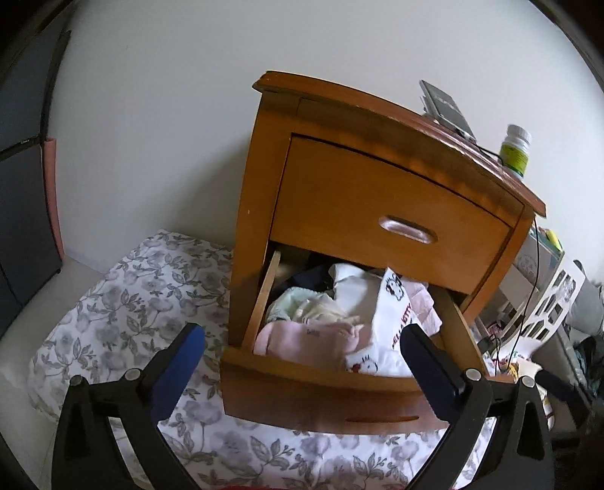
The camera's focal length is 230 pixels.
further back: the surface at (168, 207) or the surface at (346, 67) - The surface at (168, 207).
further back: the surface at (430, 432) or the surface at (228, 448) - The surface at (430, 432).
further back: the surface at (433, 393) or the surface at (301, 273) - The surface at (301, 273).
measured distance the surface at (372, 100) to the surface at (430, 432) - 61.6 cm.
